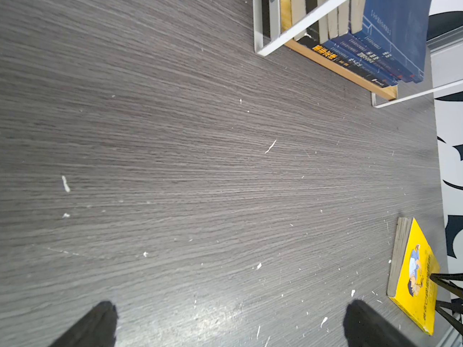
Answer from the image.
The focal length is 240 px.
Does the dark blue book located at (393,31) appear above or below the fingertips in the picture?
above

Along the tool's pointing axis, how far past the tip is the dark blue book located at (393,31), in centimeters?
23.0

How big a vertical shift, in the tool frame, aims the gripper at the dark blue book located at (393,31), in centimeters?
10.5 up

